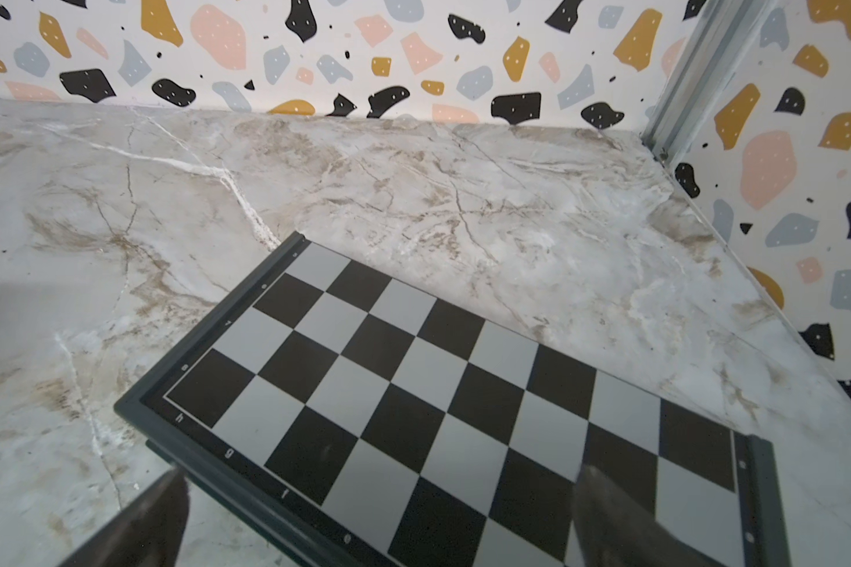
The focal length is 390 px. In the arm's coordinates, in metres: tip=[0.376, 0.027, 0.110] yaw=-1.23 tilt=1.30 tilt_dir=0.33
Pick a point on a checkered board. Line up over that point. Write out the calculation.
Checkered board: pixel (399, 423)
Spot straight below the gripper: (379, 559)
Error right in the picture ≈ 0.007 m
Error up in the picture ≈ 0.044 m
Picture right, in the arm's axes = (cos(yaw), sin(yaw)) = (cos(-1.23), sin(-1.23)) = (0.334, -0.942)
Picture up, in the arm's axes = (-sin(yaw), cos(yaw)) = (0.942, 0.334)
Move = error right * picture right + error up * picture up = 0.007 * (0.334, -0.942) + 0.044 * (0.942, 0.334) = (0.044, 0.008) m
Goal = tip + move = (0.376, 0.027) + (0.044, 0.008) = (0.420, 0.035) m
Length of the move = sqrt(0.044^2 + 0.008^2) = 0.045 m
Lined up already (within 0.02 m)? 0.045 >= 0.02, so no
